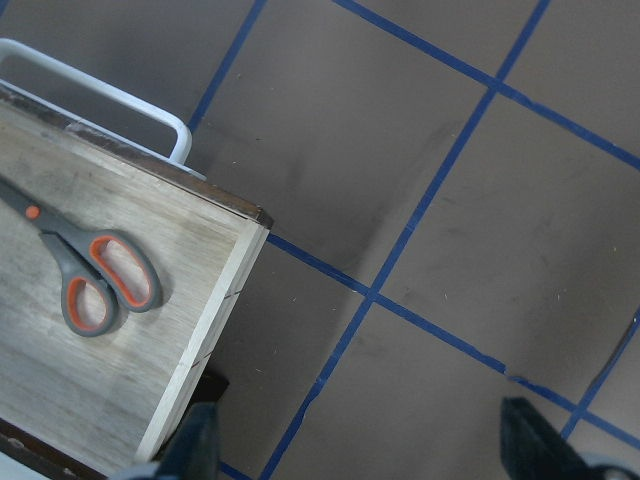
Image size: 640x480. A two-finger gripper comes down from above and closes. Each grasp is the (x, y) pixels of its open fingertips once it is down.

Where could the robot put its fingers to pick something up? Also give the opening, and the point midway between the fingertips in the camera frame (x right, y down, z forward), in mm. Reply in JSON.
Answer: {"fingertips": [[56, 306], [146, 243]], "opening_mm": 86, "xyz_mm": [-172, 26, 362]}

